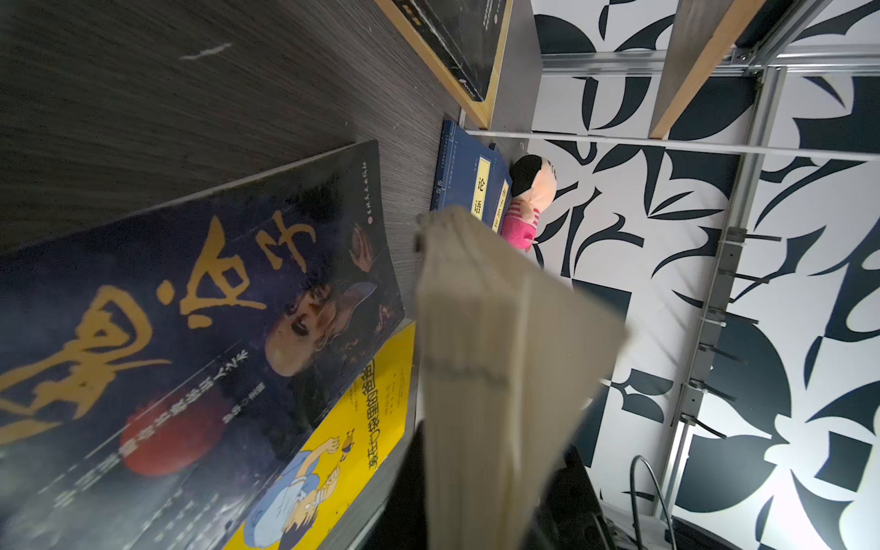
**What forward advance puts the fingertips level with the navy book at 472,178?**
Around 34.0 centimeters to go.

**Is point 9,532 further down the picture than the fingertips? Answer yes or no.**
Yes.

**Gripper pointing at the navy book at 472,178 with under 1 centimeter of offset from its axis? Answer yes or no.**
No

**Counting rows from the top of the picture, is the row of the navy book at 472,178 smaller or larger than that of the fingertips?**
The row number is smaller for the navy book at 472,178.

